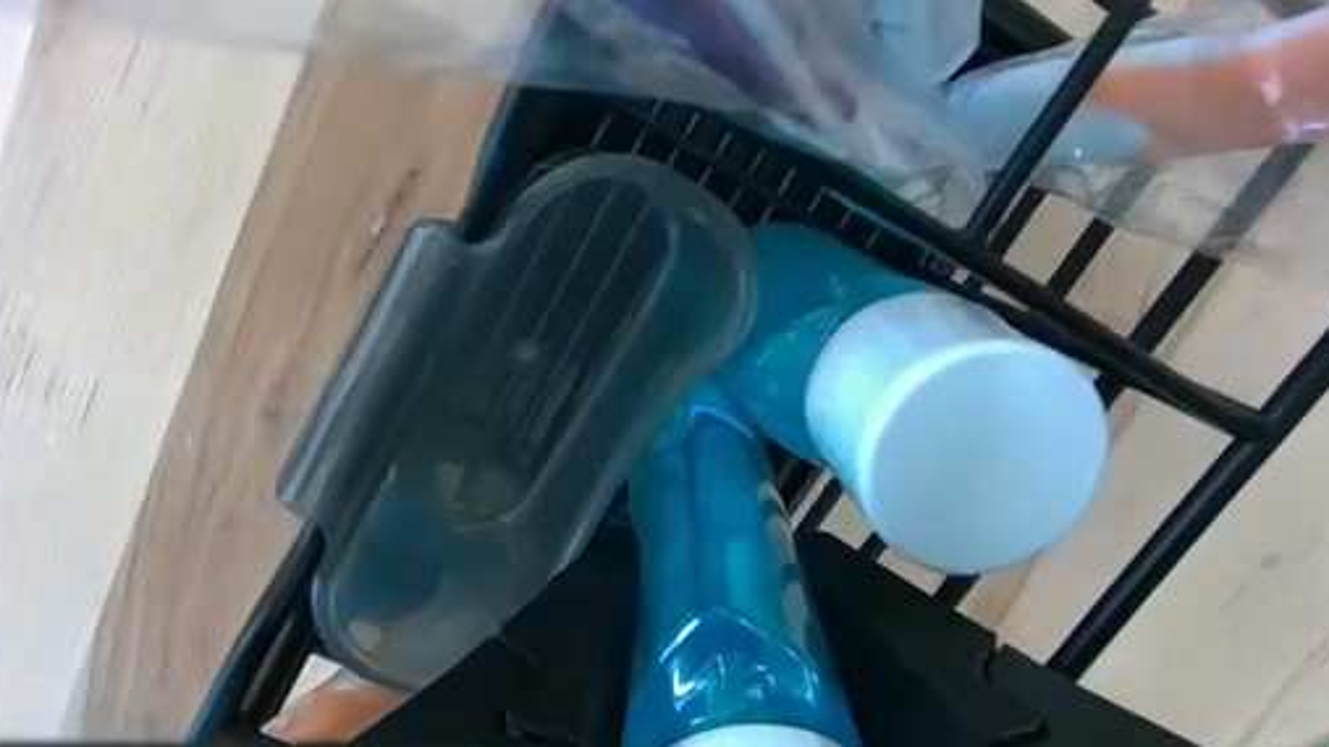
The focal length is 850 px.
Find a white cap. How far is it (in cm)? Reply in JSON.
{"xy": [955, 415], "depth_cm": 7.3}
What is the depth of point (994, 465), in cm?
7.3
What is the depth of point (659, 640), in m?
0.079
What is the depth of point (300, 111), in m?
0.156
